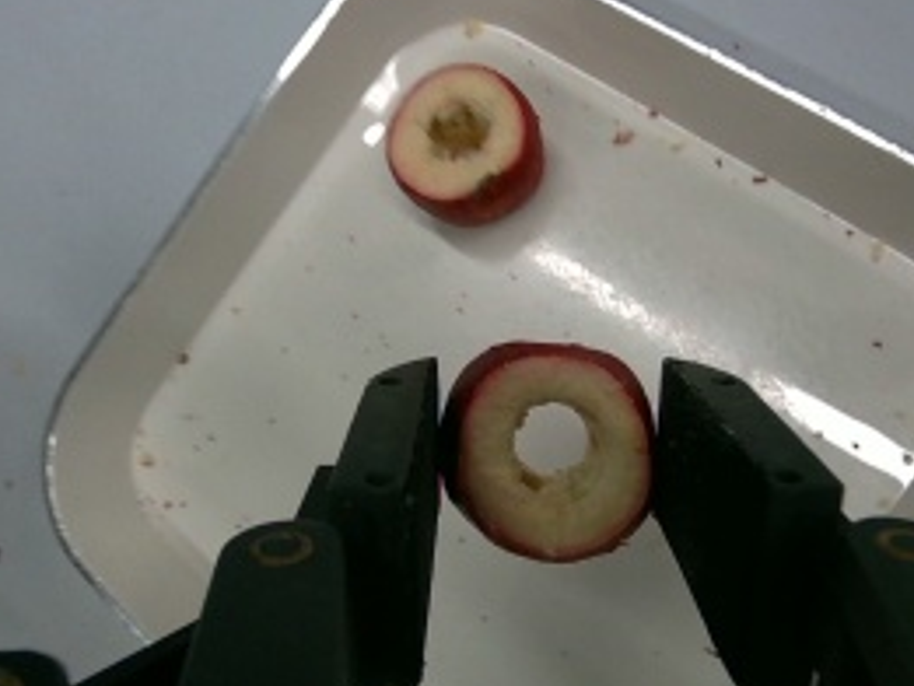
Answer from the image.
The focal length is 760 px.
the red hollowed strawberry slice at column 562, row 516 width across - 23 mm
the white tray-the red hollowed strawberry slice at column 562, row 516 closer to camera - the red hollowed strawberry slice
